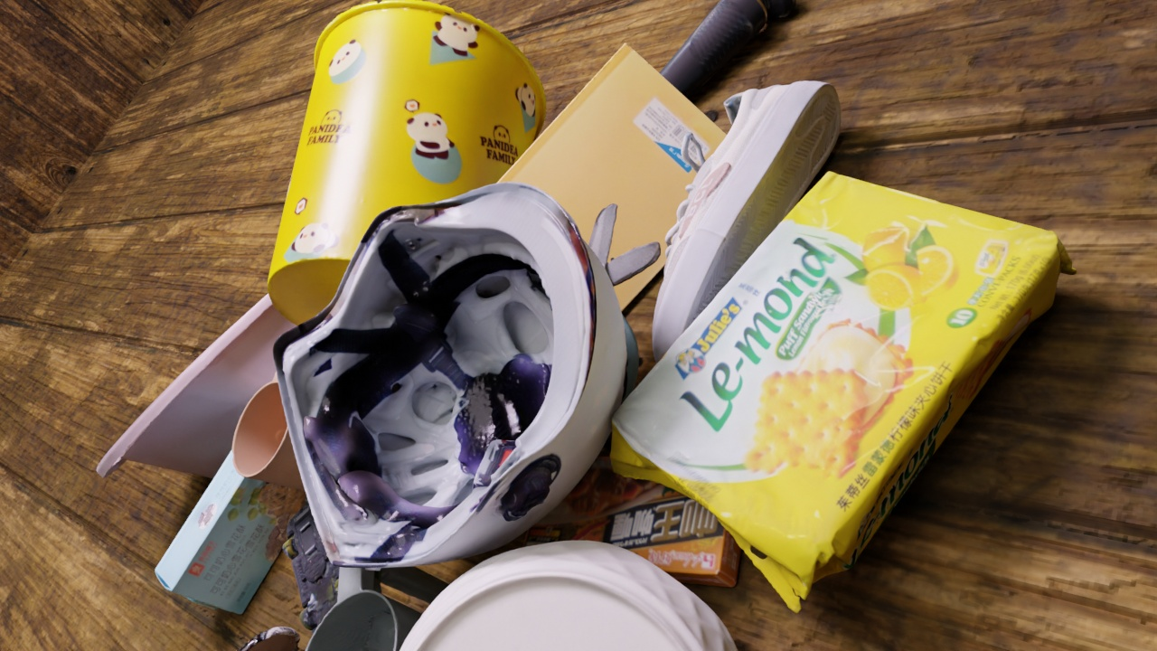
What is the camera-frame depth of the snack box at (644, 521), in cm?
53.9
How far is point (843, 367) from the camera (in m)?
0.437
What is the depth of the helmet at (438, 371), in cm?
55.3
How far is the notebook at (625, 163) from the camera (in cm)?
65.9
